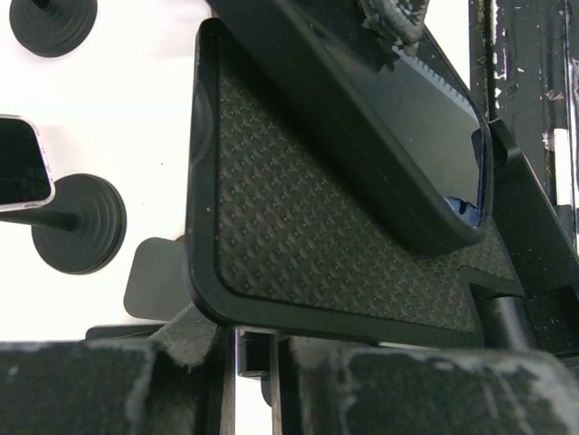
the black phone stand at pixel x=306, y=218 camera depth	7 centimeters
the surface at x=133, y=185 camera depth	42 centimeters
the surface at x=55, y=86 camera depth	45 centimeters
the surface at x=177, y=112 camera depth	42 centimeters
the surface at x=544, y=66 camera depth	38 centimeters
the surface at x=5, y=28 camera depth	47 centimeters
